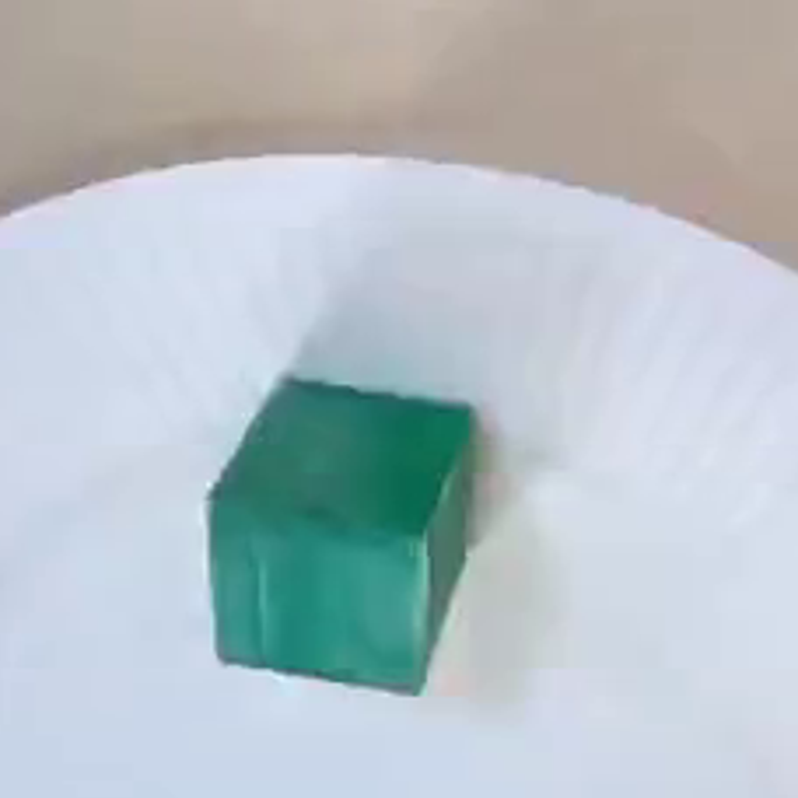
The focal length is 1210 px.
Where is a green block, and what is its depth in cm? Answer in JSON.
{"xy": [341, 498], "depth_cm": 11.7}
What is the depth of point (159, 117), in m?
0.127
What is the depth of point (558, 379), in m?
0.128
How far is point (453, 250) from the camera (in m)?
0.123
